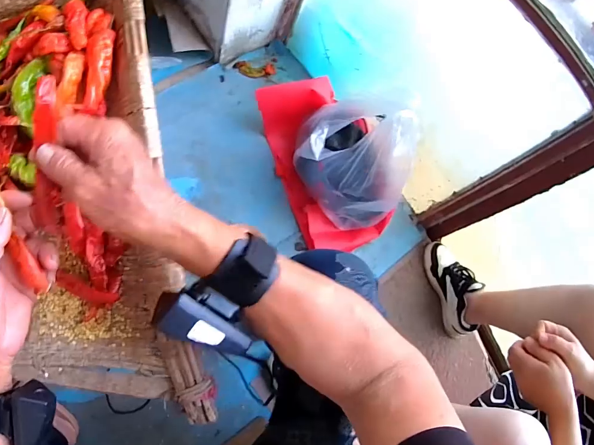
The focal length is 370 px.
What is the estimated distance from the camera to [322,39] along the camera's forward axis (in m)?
0.870

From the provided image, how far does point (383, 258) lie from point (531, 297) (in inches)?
15.17

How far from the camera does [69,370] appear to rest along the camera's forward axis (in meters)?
0.283

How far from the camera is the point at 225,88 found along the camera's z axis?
911mm

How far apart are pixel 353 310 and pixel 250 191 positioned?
0.616m

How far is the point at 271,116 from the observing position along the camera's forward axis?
0.842 metres

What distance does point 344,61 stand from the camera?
85.8 centimetres

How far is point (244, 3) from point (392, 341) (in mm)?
801

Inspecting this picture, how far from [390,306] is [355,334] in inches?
24.82

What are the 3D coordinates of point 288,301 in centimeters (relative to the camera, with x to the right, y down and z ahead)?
(-0.5, 5.3, 24.8)

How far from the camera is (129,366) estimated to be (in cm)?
30.0

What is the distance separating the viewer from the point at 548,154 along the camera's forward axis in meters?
0.571

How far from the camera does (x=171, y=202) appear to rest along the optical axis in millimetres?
217

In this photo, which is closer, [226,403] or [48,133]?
[48,133]

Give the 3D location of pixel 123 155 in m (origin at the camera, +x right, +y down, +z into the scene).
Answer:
(-0.104, -0.043, 0.206)

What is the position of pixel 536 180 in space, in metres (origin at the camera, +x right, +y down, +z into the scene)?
(0.477, -0.097, 0.617)

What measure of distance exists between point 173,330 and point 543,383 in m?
0.470

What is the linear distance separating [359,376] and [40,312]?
31.0 centimetres

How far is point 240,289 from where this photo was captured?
234 millimetres
